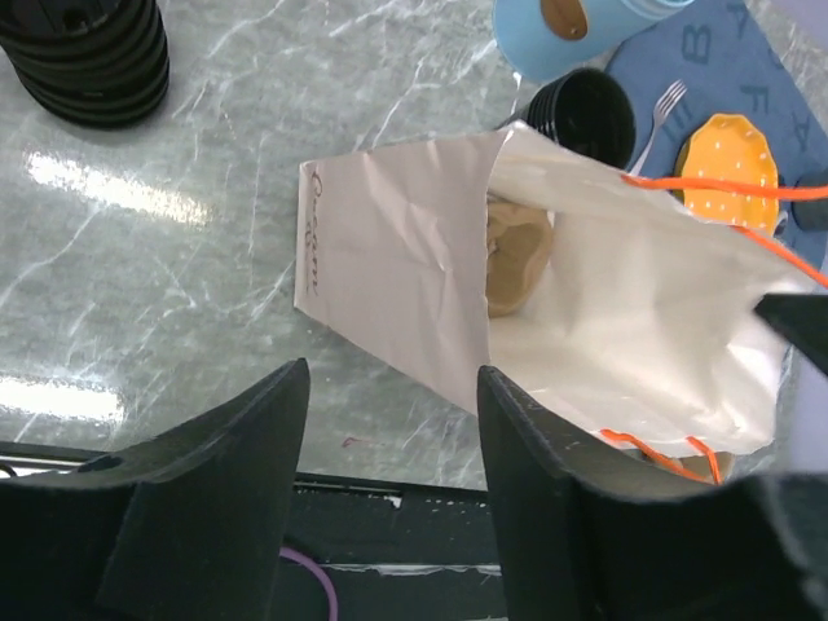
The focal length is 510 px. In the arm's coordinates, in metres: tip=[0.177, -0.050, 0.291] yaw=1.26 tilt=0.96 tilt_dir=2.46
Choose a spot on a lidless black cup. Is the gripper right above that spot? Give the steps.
Lidless black cup: at (582, 110)
Spot straight below the gripper: (242, 331)
Error right in the picture ≈ 0.261 m
Error up in the picture ≈ 0.191 m
Picture right, in the arm's axes = (cos(yaw), sin(yaw)) = (cos(1.26), sin(1.26)) = (0.306, 0.952)
Picture up, in the arm's axes = (-sin(yaw), cos(yaw)) = (-0.952, 0.306)
Move = error right * picture right + error up * picture up = 0.261 * (0.306, 0.952) + 0.191 * (-0.952, 0.306) = (-0.102, 0.307) m
Goal = tip + move = (0.177, -0.050) + (-0.102, 0.307) = (0.075, 0.257) m
Length of the move = sqrt((-0.102)^2 + 0.307^2) = 0.324 m
Lined up (within 0.02 m)? 0.324 >= 0.02, so no
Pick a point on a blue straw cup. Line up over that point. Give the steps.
Blue straw cup: at (538, 52)
Spot straight below the gripper: (242, 331)
Error right in the picture ≈ 0.259 m
Error up in the picture ≈ 0.265 m
Picture right, in the arm's axes = (cos(yaw), sin(yaw)) = (cos(1.26), sin(1.26)) = (0.306, 0.952)
Picture up, in the arm's axes = (-sin(yaw), cos(yaw)) = (-0.952, 0.306)
Move = error right * picture right + error up * picture up = 0.259 * (0.306, 0.952) + 0.265 * (-0.952, 0.306) = (-0.173, 0.328) m
Goal = tip + move = (0.177, -0.050) + (-0.173, 0.328) = (0.004, 0.278) m
Length of the move = sqrt((-0.173)^2 + 0.328^2) = 0.371 m
Lined up before the move (within 0.02 m)? 0.371 >= 0.02, so no
